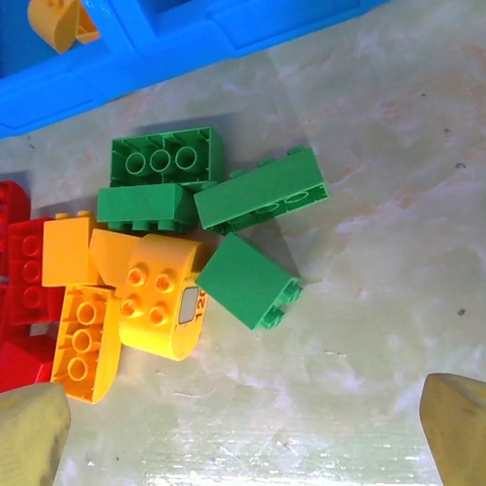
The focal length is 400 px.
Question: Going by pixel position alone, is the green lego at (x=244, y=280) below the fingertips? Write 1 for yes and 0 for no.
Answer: 0

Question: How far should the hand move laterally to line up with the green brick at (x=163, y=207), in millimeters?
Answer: left 40 millimeters

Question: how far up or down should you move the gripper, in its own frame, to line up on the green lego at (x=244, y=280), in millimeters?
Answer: down 23 millimeters

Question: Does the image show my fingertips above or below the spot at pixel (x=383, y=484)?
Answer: above

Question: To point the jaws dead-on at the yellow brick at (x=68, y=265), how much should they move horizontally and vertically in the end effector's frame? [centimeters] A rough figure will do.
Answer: left 10 centimeters, then down 3 centimeters

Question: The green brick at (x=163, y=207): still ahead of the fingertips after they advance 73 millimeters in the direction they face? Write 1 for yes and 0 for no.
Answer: 1

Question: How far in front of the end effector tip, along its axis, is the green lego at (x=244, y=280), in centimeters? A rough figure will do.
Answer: about 10 centimeters

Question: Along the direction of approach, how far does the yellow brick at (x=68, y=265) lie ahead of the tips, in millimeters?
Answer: about 127 millimeters

